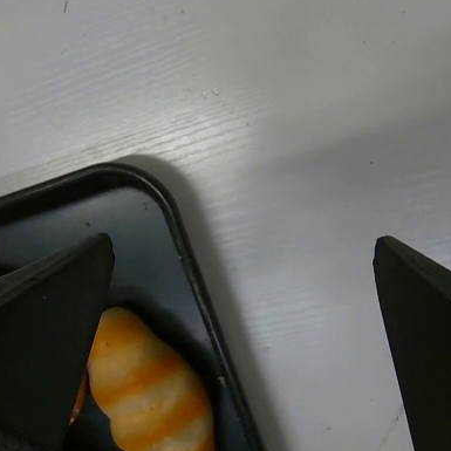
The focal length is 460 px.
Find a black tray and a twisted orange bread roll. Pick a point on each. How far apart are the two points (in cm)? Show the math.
Black tray: at (114, 199), depth ≈ 26.7 cm
Twisted orange bread roll: at (152, 398), depth ≈ 25.0 cm
Difference in the image plane ≈ 11.2 cm
Depth difference = 26.7 - 25.0 = 1.7 cm
Straight-line distance = √(difference in the image plane² + depth difference²) = √(11.2² + 1.7²) = 11.3 cm
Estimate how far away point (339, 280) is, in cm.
25.9
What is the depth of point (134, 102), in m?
0.257
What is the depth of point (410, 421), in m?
0.114
